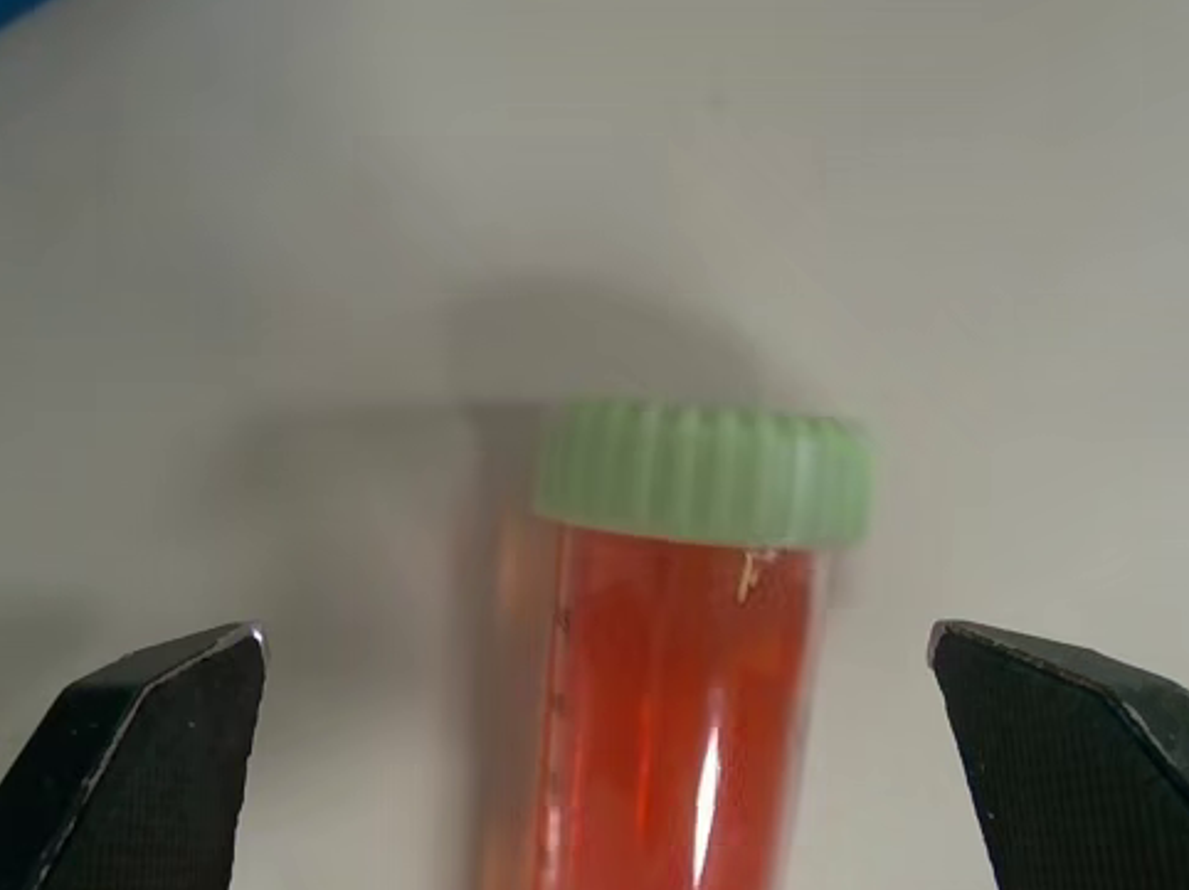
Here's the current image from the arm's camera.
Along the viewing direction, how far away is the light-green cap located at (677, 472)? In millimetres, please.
97 millimetres
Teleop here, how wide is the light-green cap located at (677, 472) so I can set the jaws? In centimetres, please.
1.3 centimetres
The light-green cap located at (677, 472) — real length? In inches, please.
1.4 inches
